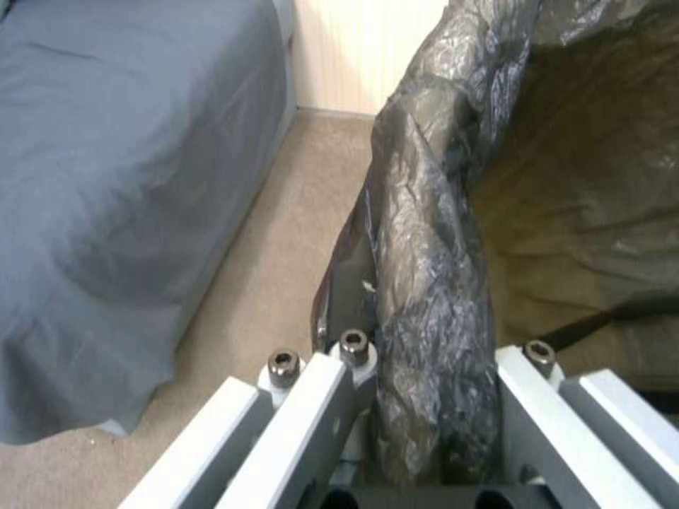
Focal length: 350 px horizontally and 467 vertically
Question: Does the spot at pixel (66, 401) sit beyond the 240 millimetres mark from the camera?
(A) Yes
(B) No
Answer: (A)

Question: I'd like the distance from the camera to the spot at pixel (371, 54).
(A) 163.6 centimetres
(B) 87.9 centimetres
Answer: (B)

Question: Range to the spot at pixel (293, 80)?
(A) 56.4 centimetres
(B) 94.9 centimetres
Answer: (B)

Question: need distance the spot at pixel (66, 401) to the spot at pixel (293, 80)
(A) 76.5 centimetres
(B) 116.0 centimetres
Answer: (A)

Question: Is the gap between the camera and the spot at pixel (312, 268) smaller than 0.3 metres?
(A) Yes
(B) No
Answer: (B)

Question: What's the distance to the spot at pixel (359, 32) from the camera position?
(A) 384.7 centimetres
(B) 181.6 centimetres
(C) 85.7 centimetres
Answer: (C)

